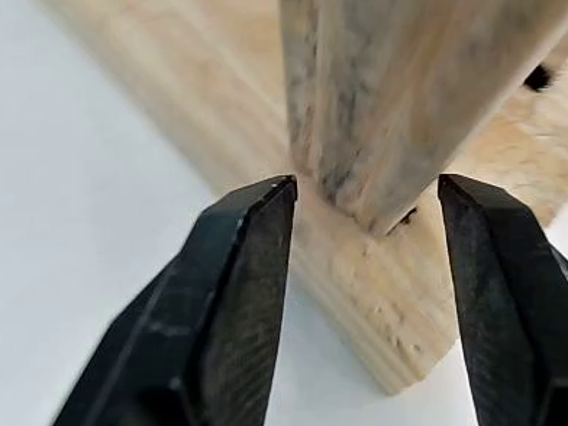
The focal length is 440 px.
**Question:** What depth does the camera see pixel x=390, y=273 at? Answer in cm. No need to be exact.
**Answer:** Approx. 11 cm.

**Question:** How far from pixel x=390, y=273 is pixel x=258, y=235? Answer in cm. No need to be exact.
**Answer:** Approx. 5 cm.

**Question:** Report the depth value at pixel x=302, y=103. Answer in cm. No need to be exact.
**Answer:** Approx. 10 cm.

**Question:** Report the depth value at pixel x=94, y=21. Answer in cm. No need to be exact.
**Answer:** Approx. 17 cm.

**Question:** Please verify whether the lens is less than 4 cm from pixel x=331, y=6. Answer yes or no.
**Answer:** No.

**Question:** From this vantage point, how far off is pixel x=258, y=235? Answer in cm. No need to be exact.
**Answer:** Approx. 8 cm.

